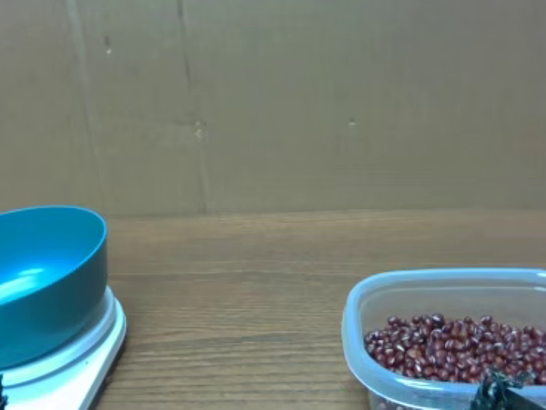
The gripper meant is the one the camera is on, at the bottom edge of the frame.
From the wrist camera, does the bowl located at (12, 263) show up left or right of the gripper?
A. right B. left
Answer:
B
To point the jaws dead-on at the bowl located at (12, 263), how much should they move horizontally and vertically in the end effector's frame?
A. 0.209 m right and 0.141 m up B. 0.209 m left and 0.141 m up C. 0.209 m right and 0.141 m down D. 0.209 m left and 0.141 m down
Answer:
D
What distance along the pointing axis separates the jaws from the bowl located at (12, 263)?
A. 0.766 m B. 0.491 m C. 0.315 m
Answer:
C
